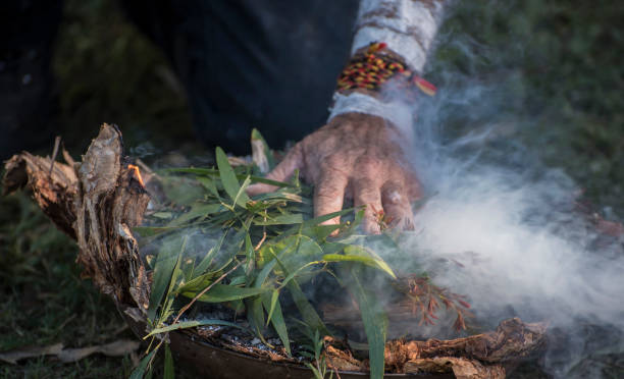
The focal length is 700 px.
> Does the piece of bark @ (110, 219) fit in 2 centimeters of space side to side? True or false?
False.
